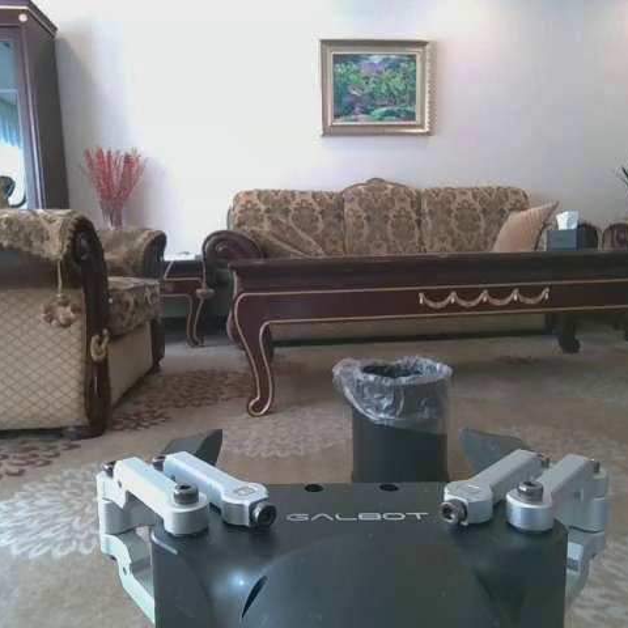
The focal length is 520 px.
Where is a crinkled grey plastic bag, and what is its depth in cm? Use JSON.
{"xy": [403, 393], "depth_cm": 107.0}
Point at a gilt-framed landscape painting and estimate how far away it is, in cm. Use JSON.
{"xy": [377, 81], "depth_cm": 369.0}
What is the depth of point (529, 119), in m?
3.815
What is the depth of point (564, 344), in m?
2.569
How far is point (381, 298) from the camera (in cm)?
171.1
